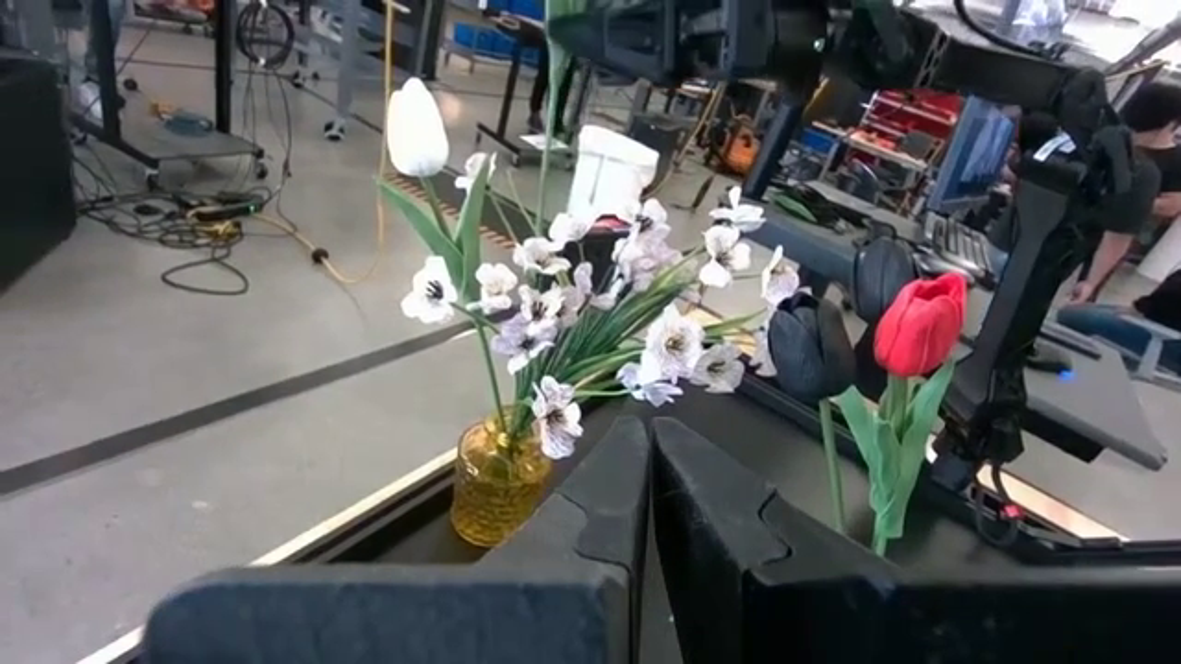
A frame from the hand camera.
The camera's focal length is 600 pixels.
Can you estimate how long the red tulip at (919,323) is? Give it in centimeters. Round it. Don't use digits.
Five centimetres.
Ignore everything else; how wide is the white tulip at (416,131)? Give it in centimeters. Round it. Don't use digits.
Three centimetres.
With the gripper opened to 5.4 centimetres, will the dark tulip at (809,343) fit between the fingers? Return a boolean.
True
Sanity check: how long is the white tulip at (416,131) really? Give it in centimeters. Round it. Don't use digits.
Five centimetres.
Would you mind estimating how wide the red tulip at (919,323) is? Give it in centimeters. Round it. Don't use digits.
Three centimetres.
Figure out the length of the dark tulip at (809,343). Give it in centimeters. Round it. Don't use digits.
Five centimetres.
